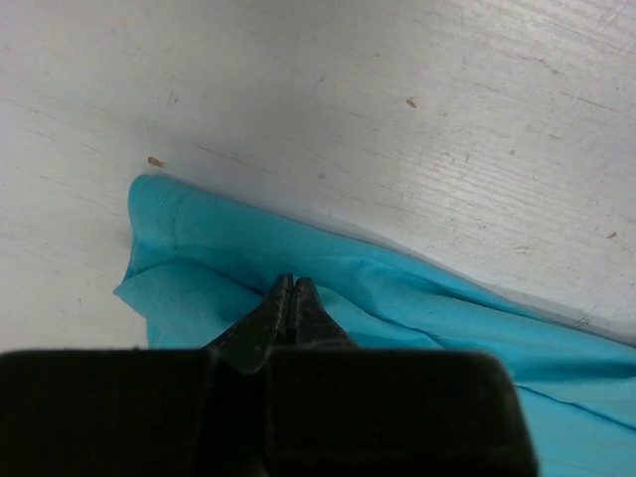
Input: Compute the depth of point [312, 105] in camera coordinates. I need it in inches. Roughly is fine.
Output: 6 in
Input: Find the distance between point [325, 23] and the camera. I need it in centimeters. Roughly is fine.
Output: 13 cm
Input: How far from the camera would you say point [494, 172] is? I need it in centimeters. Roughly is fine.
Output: 14 cm
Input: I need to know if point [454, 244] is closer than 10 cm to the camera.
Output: no
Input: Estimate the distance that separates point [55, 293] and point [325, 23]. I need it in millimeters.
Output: 204 mm
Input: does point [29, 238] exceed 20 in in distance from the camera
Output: no
